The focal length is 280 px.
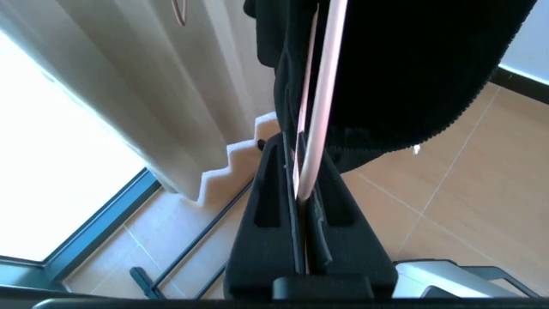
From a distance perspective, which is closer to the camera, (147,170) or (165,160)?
(165,160)

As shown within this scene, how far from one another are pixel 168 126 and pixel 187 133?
0.073 m

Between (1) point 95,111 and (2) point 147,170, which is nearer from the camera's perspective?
(1) point 95,111

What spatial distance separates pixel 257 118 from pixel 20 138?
2.830 feet

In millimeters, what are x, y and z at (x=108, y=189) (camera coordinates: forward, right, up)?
(1173, -696, -146)

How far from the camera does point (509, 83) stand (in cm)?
126.2

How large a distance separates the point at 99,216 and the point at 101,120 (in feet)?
2.256

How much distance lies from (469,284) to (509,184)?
1.883ft

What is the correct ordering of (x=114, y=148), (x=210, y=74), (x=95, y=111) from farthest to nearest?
(x=114, y=148) > (x=210, y=74) > (x=95, y=111)

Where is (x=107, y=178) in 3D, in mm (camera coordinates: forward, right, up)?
(1139, -679, -96)

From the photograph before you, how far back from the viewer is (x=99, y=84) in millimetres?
646

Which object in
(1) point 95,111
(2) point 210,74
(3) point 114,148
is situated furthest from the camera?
(3) point 114,148

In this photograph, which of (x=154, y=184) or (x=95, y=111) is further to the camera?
(x=154, y=184)

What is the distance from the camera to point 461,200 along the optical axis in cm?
107.8

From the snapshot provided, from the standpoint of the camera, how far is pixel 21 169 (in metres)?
0.856

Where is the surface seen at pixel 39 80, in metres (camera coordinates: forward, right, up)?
(0.761, -0.644, 0.205)

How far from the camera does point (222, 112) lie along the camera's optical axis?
1.088 metres

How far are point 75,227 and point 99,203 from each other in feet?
0.424

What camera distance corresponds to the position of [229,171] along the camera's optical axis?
50.09 inches

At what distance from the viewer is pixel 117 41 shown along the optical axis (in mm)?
641

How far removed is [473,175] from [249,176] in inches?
36.34

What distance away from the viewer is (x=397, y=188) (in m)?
1.137

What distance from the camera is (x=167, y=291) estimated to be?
1.046m
